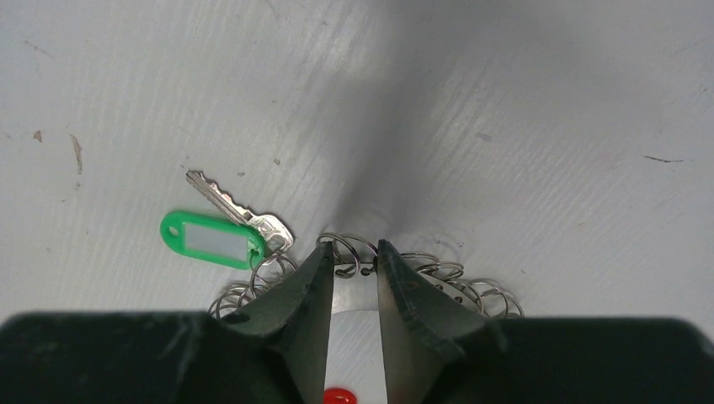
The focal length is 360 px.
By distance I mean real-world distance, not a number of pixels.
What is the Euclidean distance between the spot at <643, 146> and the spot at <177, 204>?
18.7 centimeters.
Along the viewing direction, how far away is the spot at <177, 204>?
15.9 centimeters.
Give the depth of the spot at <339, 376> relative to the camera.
20.0 centimeters.
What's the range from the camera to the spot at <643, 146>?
13.2 centimeters.
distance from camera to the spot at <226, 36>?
12.6 centimeters.
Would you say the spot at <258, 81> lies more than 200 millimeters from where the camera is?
No.
